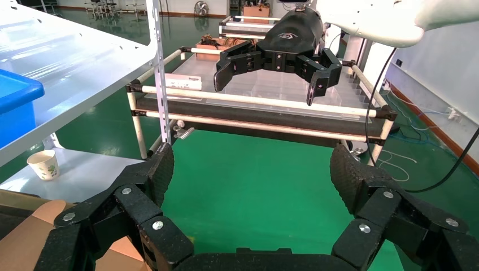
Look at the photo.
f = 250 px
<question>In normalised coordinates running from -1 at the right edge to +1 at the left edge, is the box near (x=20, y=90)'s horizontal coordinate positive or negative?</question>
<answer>positive</answer>
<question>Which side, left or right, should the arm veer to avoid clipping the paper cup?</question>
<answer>right</answer>
